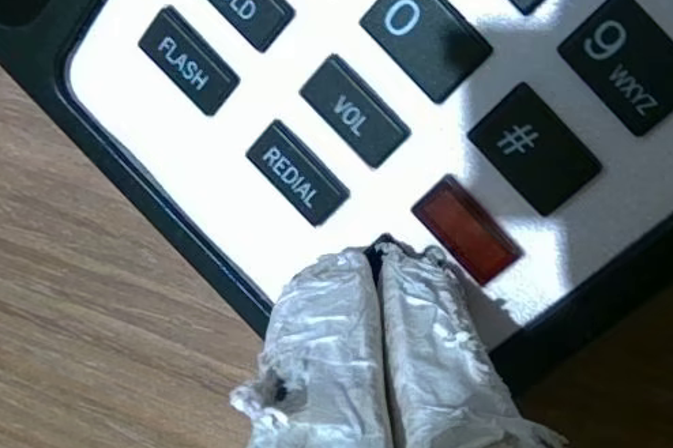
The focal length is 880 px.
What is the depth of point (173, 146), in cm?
12.5
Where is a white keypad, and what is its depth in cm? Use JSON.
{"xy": [512, 18], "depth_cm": 10.3}
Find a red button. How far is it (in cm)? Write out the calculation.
Location: (466, 230)
Edges: (430, 191), (503, 270)
Size in pixels = √((503 − 430)² + (270 − 191)²) = 108 px
True size ≈ 1.4 cm
Depth = focal length × true size ÷ size in pixels = 880 × 1.4 ÷ 108 = 11.4 cm
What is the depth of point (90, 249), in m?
0.17
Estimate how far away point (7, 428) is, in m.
0.19
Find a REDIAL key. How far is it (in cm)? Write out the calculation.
Location: (297, 180)
Edges: (261, 137), (334, 210)
Size in pixels = √((334 − 261)² + (210 − 137)²) = 103 px
True size ≈ 1.4 cm
Depth = focal length × true size ÷ size in pixels = 880 × 1.4 ÷ 103 = 12.0 cm
